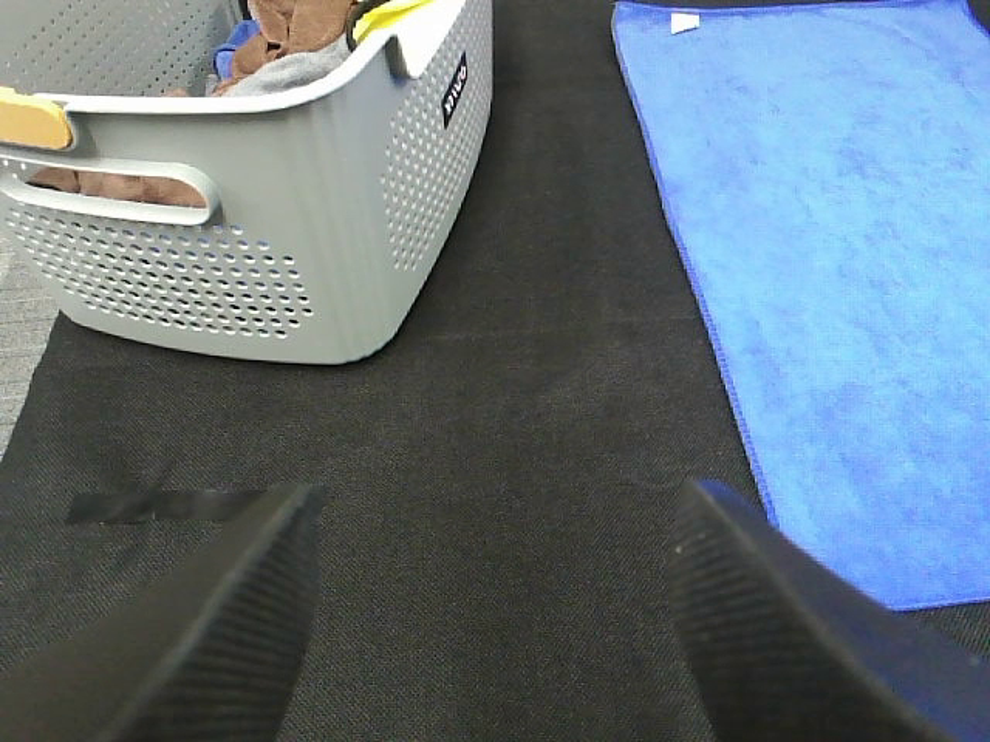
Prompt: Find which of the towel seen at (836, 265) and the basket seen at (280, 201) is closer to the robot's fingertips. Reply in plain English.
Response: Go with the basket.

